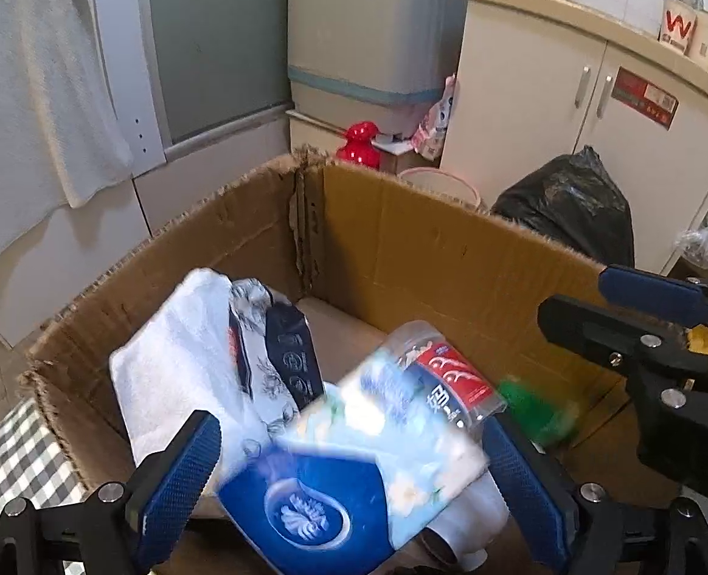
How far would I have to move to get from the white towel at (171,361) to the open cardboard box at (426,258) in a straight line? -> 6.8 in
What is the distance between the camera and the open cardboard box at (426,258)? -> 9.7 in
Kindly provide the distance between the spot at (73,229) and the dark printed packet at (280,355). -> 38.8 in
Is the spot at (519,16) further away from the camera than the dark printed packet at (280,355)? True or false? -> true
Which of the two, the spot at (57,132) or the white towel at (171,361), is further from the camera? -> the spot at (57,132)
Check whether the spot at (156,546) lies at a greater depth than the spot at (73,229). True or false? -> false
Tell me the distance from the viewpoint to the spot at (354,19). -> 31.7 in
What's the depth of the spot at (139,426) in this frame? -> 4.5 in
